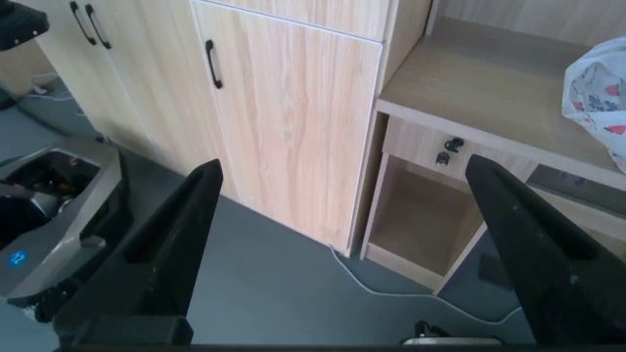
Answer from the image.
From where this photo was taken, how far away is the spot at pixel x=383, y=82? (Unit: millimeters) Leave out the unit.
608
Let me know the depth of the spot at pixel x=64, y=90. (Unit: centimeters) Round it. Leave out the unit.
167
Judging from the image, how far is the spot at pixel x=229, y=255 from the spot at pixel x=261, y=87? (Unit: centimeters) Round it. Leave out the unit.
63
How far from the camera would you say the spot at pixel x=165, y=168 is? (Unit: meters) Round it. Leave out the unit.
1.36
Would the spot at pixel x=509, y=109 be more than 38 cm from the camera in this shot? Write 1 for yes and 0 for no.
1
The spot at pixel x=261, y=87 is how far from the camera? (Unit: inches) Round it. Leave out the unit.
29
